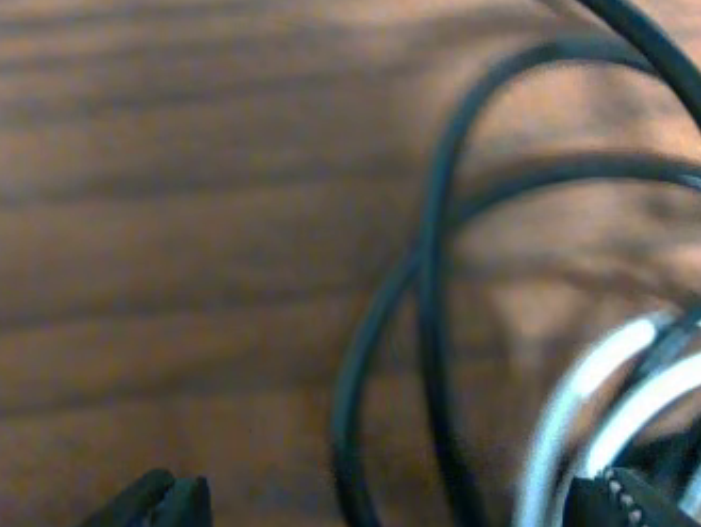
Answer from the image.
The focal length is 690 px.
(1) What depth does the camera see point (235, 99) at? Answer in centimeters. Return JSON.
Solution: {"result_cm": 11}
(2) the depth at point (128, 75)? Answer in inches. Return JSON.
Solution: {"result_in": 4}
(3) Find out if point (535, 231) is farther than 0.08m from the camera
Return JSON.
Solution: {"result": true}
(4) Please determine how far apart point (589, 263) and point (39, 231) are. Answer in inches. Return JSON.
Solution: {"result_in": 4}
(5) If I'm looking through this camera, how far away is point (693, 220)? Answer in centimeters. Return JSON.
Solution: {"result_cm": 13}
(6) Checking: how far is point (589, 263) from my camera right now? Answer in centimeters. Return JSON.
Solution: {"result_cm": 12}
